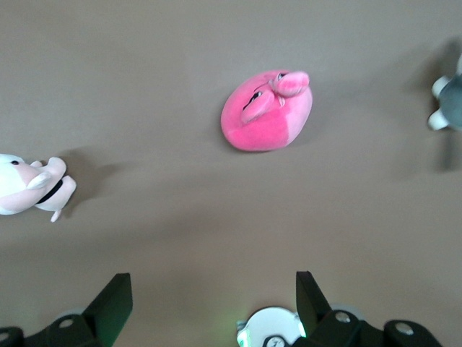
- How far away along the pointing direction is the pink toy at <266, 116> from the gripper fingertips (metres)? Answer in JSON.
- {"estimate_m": 0.349}
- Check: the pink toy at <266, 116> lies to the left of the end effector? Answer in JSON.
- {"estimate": false}
